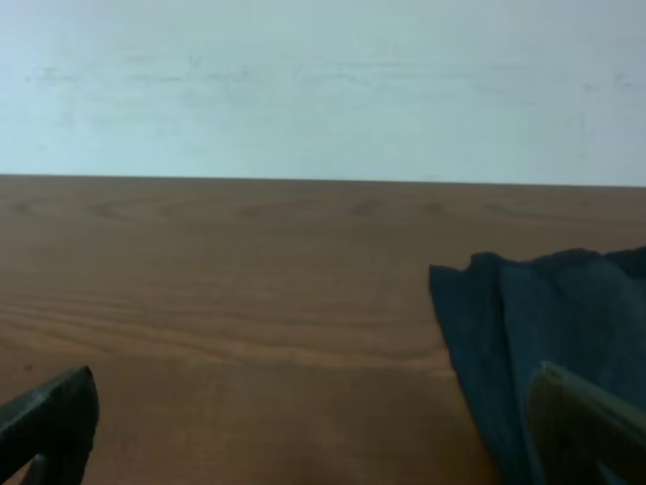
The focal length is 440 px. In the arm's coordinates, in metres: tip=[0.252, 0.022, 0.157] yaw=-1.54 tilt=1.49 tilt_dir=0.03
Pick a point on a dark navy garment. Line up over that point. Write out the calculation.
Dark navy garment: at (610, 324)
Spot straight below the gripper: below the image
Offset right in the image ≈ 0.223 m
Offset up in the image ≈ 0.191 m
Image right, in the arm's axes = (cos(yaw), sin(yaw)) = (cos(-1.54), sin(-1.54)) = (0.031, -1.000)
Image up, in the arm's axes = (-sin(yaw), cos(yaw)) = (1.000, 0.031)
Move = offset right × image right + offset up × image up = 0.223 × (0.031, -1.000) + 0.191 × (1.000, 0.031) = (0.198, -0.217) m
New position = tip + move = (0.252, 0.022) + (0.198, -0.217) = (0.450, -0.195) m
Distance to move = √(0.198² + (-0.217)²) = 0.294 m
Lined up already (within 0.02 m)? 0.294 ≥ 0.02, so no
